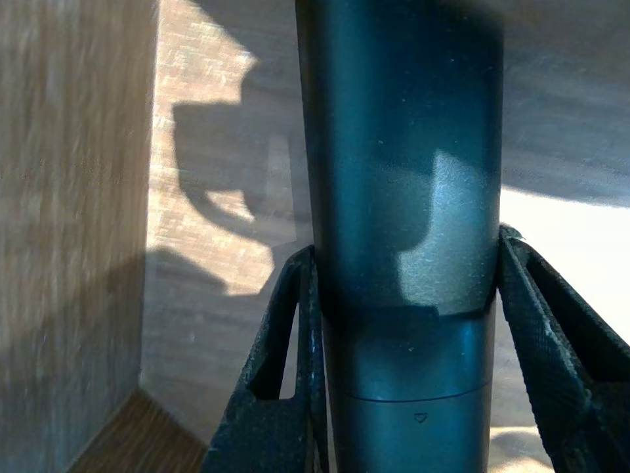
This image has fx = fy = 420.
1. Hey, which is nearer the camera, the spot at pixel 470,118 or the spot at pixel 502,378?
the spot at pixel 470,118
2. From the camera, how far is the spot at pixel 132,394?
about 149mm
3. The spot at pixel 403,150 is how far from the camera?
about 90mm
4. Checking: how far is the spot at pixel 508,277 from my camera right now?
about 96mm
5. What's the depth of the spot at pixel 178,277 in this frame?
about 138mm
